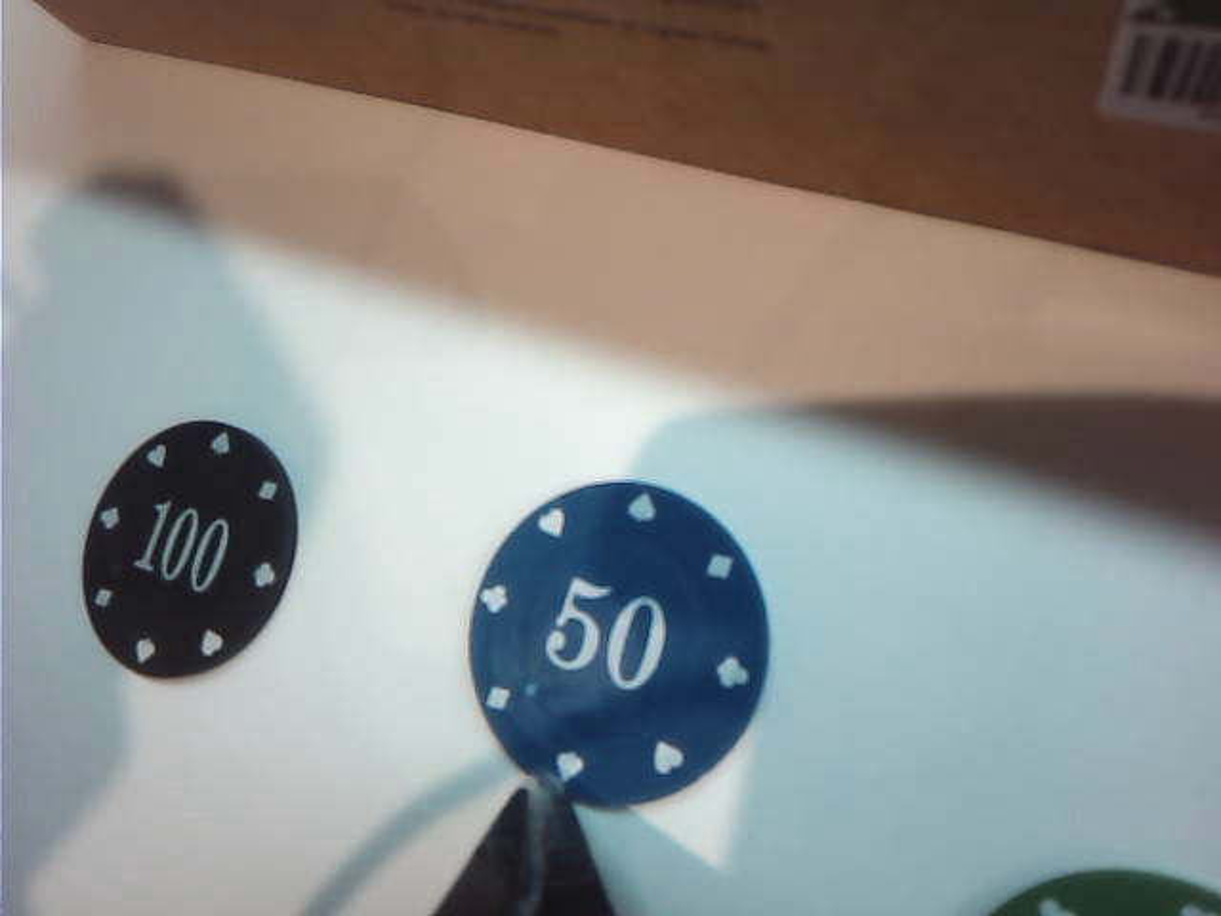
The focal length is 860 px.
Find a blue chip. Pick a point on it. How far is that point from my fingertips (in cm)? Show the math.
Where the fingertips would meet: pixel (540, 793), depth ≈ 9.6 cm
Blue chip: pixel (620, 619), depth ≈ 11.0 cm
Ahead = object depth - fingertip depth = 11.0 - 9.6 = 1.4 cm
Right of the fingertips ≈ 0.9 cm
Down from the fingertips ≈ -1.6 cm
Distance = √(ahead² + right² + down²) = √(1.4² + 0.9² + (-1.6)²) = 2.3 cm
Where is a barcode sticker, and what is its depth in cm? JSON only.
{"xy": [1164, 71], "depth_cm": 7.1}
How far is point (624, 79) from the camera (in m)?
0.106
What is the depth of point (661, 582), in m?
0.109
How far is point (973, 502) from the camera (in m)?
0.100
